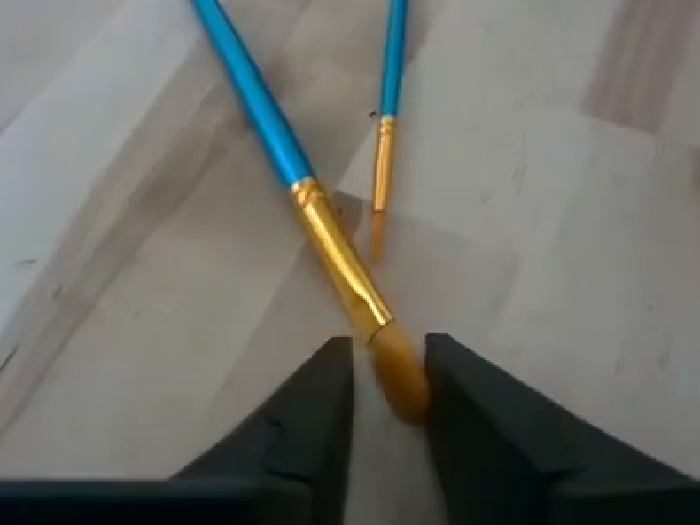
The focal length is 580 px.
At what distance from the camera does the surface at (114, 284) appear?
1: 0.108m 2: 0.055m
1
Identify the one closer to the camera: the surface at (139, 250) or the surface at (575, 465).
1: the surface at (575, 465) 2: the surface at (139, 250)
1
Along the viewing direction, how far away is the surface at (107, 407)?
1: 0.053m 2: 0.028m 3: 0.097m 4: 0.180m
3
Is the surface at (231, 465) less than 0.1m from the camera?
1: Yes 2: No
1
